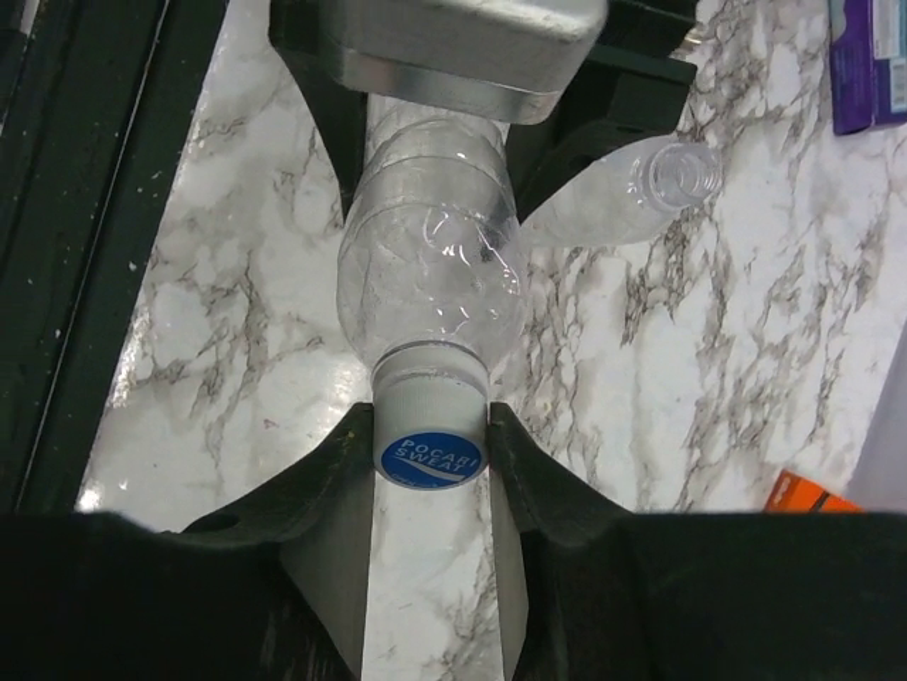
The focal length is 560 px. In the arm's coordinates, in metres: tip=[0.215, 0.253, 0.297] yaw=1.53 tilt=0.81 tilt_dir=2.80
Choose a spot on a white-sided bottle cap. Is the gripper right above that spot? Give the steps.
White-sided bottle cap: pixel (430, 389)
Spot straight below the gripper: (434, 417)
Error right in the picture ≈ -0.004 m
Error up in the picture ≈ 0.010 m
Picture right, in the arm's axes = (cos(yaw), sin(yaw)) = (cos(1.53), sin(1.53)) = (0.041, 0.999)
Picture up, in the arm's axes = (-sin(yaw), cos(yaw)) = (-0.999, 0.041)
Move = error right × picture right + error up × picture up = -0.004 × (0.041, 0.999) + 0.010 × (-0.999, 0.041) = (-0.010, -0.004) m
Goal = tip + move = (0.215, 0.253) + (-0.010, -0.004) = (0.205, 0.249) m
Distance to move = √((-0.010)² + (-0.004)²) = 0.011 m
Lined up (within 0.02 m)? 0.011 < 0.02, so yes
